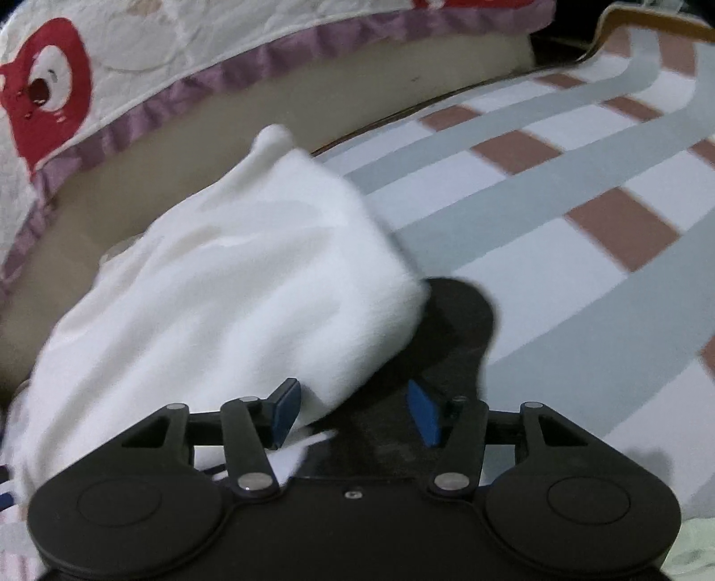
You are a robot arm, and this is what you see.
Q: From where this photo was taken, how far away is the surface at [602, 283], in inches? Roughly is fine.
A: roughly 6 in
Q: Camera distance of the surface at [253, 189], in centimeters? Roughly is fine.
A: roughly 26 cm
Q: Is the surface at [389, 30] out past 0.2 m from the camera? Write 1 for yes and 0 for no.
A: 1
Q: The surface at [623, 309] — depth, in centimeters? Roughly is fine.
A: roughly 14 cm
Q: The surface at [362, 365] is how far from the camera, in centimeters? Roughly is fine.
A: roughly 14 cm
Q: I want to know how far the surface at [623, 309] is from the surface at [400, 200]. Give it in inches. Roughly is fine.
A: roughly 8 in
